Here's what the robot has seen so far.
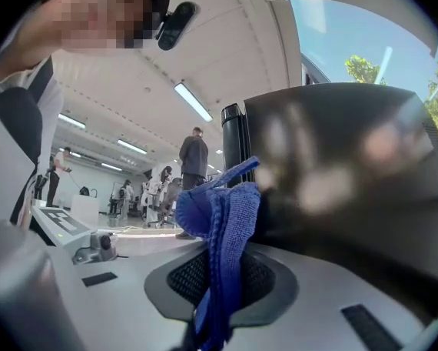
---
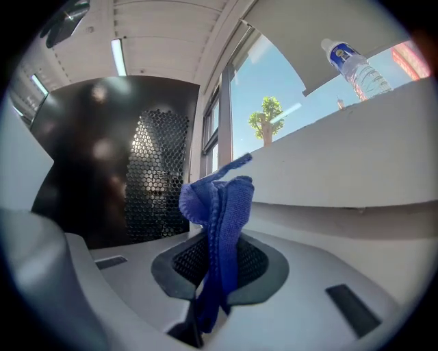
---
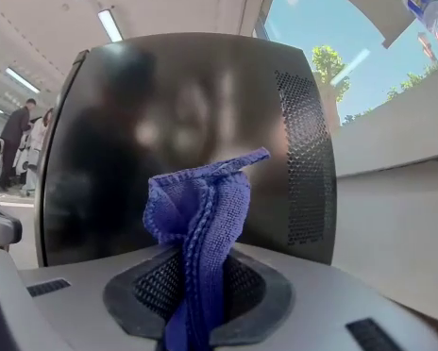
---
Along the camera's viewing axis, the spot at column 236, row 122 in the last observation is 0.5ft out.
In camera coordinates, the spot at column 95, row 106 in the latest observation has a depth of 0.4ft.
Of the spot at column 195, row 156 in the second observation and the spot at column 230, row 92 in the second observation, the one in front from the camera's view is the spot at column 230, row 92 in the second observation.
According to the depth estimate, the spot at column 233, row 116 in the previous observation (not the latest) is 3.7ft from the camera.
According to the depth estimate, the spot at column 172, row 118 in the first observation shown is 10.2ft from the camera.
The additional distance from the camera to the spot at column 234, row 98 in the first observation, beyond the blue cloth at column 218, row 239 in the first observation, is 8.2ft.
